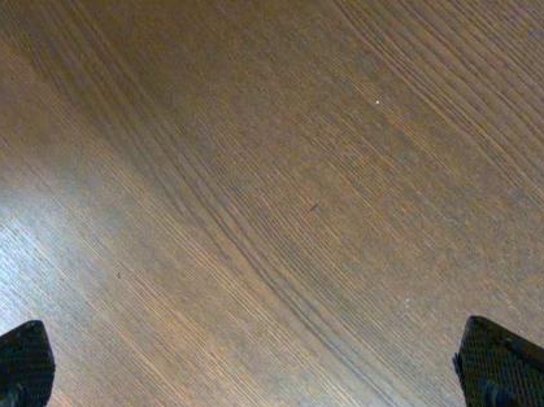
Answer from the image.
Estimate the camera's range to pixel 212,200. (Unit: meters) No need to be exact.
Approximately 0.30 meters
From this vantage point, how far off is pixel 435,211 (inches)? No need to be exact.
Approximately 11 inches
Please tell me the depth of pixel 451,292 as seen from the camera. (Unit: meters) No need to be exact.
Approximately 0.28 meters
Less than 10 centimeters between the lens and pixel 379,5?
Nope
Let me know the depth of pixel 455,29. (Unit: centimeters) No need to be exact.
Approximately 27 centimeters
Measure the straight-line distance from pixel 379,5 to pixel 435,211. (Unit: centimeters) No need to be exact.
Approximately 14 centimeters
